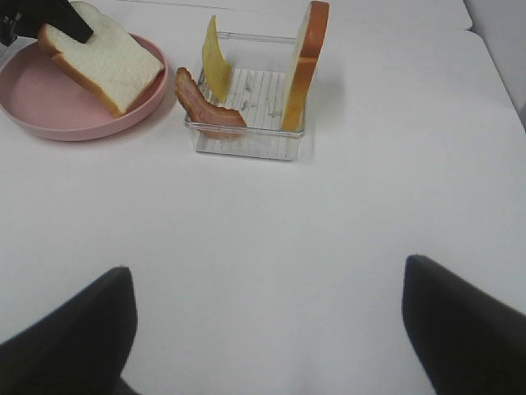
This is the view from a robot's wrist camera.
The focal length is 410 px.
Do I correct left or right to get aligned with the bacon strip near (201, 111)?
Answer: left
Along the gripper's forward direction, how far do the fingertips have left to the bacon strip near (201, 111)? Report lengths in inches. A rough figure will do. Leave out the unit.
Answer: 14
